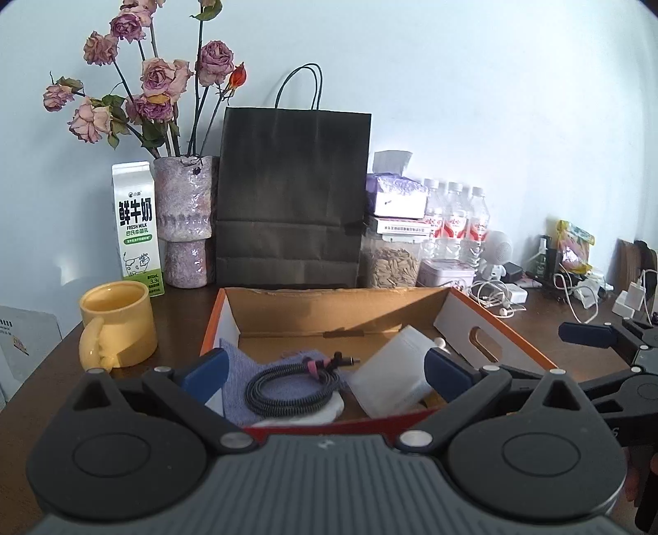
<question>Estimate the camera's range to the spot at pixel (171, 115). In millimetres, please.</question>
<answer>377</answer>
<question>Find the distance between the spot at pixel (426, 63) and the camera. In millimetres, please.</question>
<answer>534</answer>
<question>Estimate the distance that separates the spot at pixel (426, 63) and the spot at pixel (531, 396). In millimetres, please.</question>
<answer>700</answer>
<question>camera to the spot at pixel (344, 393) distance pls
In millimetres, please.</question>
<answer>280</answer>
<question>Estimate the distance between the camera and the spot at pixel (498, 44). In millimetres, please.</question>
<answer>520</answer>
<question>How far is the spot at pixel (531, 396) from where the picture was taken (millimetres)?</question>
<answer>69</answer>
